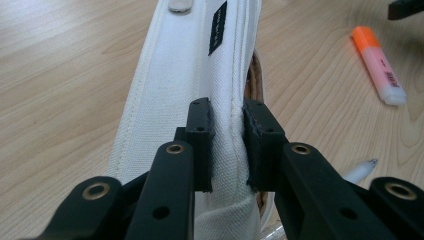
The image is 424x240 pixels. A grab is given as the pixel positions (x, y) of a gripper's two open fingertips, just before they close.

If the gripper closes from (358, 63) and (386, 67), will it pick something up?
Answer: Yes

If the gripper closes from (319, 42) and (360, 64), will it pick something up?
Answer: No

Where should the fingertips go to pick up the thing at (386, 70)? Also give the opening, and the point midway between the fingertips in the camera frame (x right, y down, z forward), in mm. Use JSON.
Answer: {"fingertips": [[345, 53], [406, 90]], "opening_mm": 83, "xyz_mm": [205, -61, 270]}

